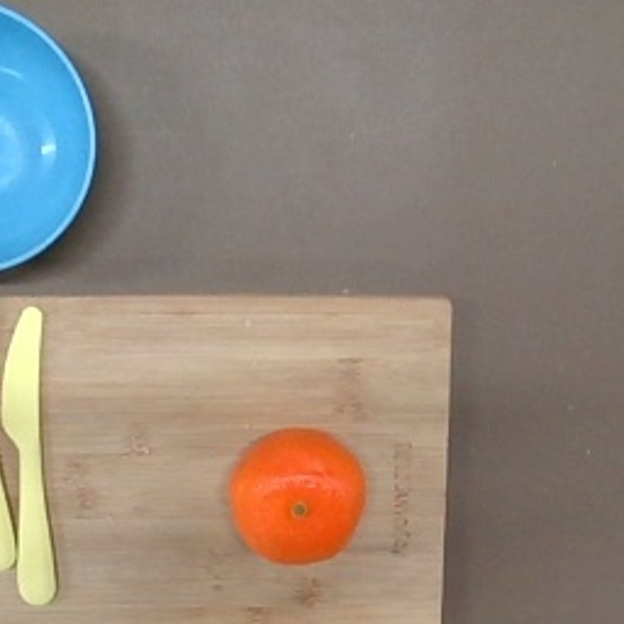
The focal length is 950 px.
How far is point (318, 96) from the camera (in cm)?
51.9
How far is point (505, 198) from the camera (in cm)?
53.3
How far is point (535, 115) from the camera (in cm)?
52.5
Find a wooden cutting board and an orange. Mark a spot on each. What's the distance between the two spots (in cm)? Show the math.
Wooden cutting board: pixel (159, 383), depth ≈ 53.2 cm
Orange: pixel (296, 488), depth ≈ 48.4 cm
Gap in the image plane ≈ 9.4 cm
Depth gap = 53.2 − 48.4 = 4.8 cm
Total distance = √(gap in the image plane² + depth gap²) = √(9.4² + 4.8²) = 10.6 cm
